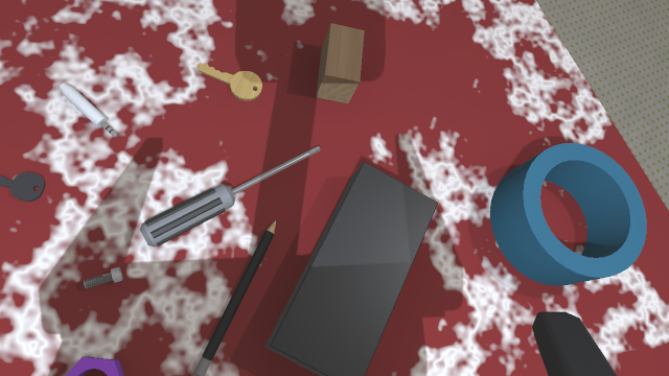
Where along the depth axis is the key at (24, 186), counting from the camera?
It's about 33.9 cm away.

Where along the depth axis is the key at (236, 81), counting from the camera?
It's about 39.7 cm away.

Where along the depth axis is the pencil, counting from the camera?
It's about 34.3 cm away.

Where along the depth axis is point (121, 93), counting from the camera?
It's about 37.7 cm away.

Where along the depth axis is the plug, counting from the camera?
It's about 35.9 cm away.

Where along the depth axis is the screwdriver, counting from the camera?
It's about 34.5 cm away.

